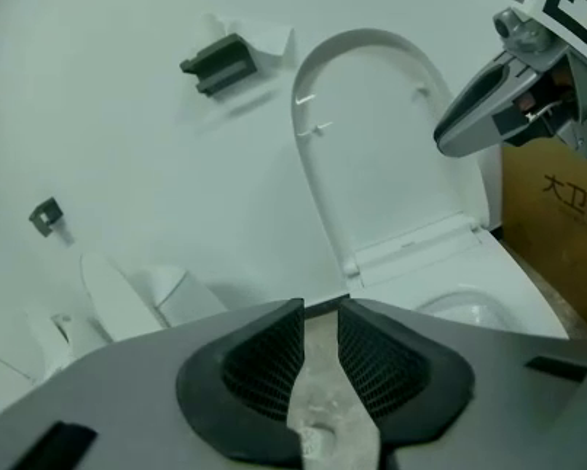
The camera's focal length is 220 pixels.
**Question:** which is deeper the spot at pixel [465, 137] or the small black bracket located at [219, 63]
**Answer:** small black bracket located at [219, 63]

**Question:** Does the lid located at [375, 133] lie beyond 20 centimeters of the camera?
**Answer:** Yep

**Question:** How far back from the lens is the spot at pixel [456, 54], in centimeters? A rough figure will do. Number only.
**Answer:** 42

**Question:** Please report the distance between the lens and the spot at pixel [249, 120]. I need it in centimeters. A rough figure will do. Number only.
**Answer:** 58

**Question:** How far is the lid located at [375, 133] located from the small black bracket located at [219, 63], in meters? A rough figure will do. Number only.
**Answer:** 0.45

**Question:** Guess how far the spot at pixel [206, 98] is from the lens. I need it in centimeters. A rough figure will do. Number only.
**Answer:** 55

